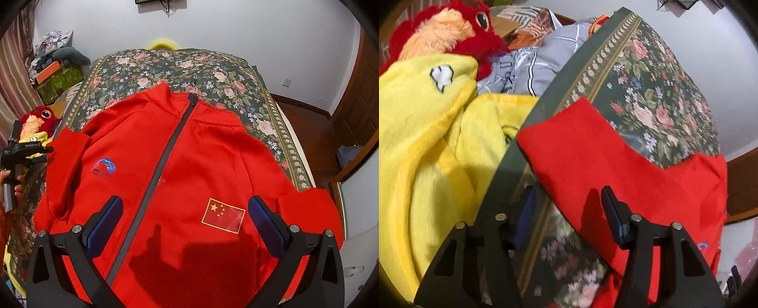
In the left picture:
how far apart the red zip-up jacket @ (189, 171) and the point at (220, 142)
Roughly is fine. Approximately 0.08 m.
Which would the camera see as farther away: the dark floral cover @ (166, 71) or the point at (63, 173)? The dark floral cover @ (166, 71).
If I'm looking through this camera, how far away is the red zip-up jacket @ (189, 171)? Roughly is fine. Approximately 0.21 m.
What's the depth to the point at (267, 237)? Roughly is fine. Approximately 0.07 m.
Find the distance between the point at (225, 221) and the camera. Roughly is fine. Approximately 0.18 m.
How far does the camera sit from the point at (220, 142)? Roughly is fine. Approximately 0.25 m.
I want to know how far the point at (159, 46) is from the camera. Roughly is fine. Approximately 1.02 m.
